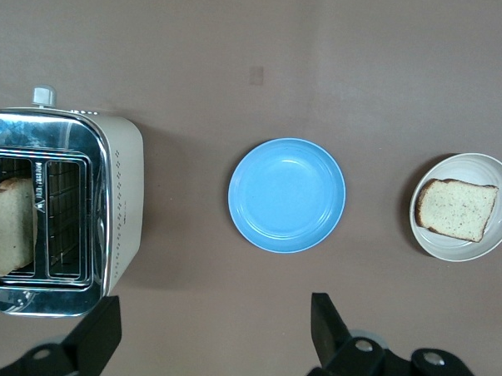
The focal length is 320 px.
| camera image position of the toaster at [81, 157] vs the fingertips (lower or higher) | higher |
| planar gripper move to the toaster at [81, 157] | left: 16cm, up: 7cm |
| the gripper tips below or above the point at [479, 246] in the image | below |
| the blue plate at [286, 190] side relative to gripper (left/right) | right |
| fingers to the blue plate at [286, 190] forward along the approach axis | 39cm |
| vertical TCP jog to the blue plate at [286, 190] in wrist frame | up: 1cm |
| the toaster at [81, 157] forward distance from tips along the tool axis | 20cm |
